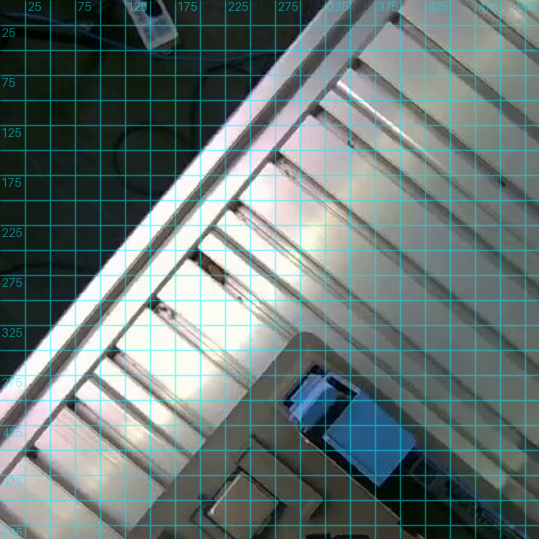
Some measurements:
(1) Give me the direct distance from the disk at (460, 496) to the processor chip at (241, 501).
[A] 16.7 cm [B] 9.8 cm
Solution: A
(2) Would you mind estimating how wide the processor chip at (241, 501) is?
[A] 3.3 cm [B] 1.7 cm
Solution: A
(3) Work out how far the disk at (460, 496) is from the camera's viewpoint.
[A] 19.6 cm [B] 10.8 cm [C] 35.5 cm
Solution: A
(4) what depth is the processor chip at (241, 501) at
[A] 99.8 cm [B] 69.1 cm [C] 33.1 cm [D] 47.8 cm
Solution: C
